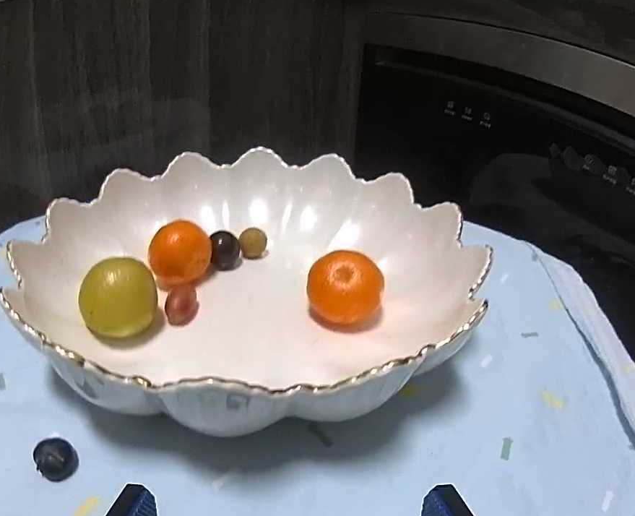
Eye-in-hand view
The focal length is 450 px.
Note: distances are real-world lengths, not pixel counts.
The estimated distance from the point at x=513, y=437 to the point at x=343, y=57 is 605 millimetres.
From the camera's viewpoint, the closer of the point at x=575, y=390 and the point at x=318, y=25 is the point at x=575, y=390.
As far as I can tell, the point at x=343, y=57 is 649 millimetres from the camera.
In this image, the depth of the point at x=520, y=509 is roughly 167 millimetres.
